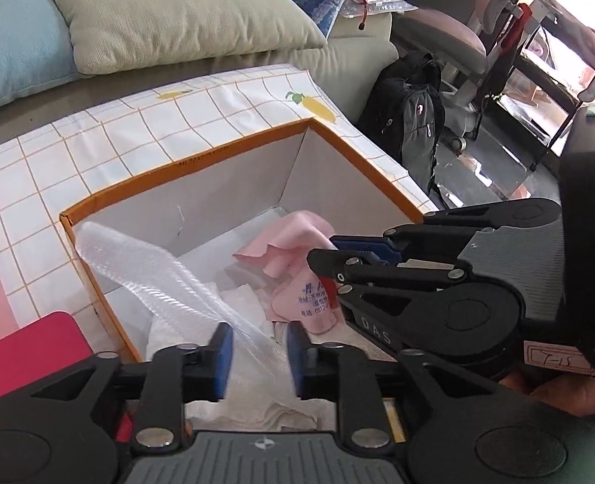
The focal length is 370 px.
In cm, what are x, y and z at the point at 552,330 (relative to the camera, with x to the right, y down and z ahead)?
(8.3, 2.8, 9.5)

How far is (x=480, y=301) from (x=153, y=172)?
0.625ft

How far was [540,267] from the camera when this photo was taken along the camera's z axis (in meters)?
0.12

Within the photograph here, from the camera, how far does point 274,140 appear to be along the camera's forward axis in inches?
11.12

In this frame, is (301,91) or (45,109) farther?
(301,91)

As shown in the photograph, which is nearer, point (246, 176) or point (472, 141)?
point (246, 176)

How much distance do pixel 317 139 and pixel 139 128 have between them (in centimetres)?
21.9

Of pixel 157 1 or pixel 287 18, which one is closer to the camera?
pixel 157 1

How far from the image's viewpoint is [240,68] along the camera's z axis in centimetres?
56.8

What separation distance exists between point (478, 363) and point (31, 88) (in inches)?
20.72

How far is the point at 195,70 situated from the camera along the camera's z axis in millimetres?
517

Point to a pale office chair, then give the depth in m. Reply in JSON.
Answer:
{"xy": [459, 38], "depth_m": 1.149}

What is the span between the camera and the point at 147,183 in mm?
213

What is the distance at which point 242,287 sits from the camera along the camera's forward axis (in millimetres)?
298

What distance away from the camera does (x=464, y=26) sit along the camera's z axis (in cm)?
130.1

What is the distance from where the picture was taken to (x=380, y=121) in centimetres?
83.7

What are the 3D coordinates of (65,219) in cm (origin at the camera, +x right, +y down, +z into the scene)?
(-12.7, -1.3, 17.3)

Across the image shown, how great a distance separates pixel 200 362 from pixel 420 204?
422mm
